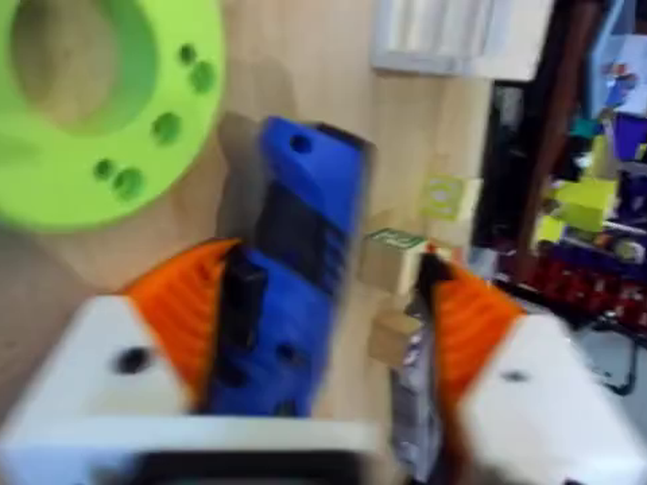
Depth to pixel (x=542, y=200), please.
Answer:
roughly 47.5 in
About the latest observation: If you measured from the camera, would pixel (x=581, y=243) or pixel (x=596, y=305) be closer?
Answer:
pixel (x=581, y=243)
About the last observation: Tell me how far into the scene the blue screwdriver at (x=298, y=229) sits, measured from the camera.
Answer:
roughly 7.3 in
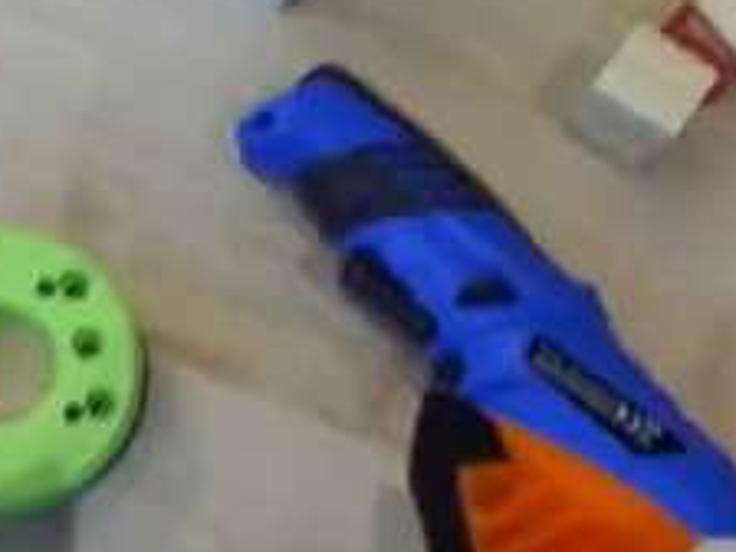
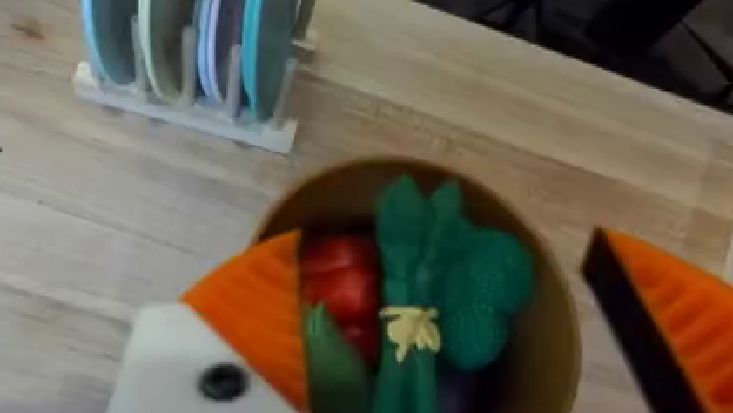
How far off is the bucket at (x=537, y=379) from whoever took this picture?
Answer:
roughly 10.7 in
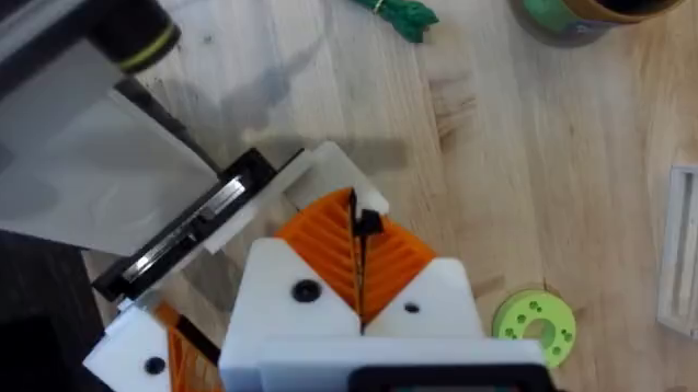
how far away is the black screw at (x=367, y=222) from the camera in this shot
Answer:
roughly 7.0 in
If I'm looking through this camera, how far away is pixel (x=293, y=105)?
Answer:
roughly 15.1 in
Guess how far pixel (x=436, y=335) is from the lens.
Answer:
roughly 5.1 in
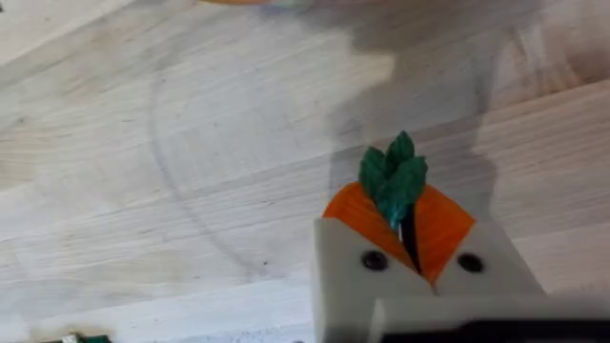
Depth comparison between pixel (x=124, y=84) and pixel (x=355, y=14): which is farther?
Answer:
pixel (x=124, y=84)
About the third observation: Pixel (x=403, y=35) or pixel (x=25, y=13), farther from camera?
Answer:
pixel (x=403, y=35)
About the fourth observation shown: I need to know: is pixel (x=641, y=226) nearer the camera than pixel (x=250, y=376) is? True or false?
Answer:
false
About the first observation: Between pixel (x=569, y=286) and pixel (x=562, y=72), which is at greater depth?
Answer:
pixel (x=569, y=286)
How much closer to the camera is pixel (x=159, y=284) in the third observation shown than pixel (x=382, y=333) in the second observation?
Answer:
2.9 in
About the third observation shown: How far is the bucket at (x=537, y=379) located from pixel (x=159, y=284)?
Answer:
roughly 7.3 in
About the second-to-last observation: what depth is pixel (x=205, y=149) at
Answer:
roughly 14.9 in
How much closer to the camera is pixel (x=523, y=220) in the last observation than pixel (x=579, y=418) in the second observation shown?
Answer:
4.6 in
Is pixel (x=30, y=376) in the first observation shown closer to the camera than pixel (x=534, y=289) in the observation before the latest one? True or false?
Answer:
true
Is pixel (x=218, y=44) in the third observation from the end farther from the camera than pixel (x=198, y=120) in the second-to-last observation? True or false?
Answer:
false
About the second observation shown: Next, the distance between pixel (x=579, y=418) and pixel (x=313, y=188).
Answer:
roughly 4.0 in
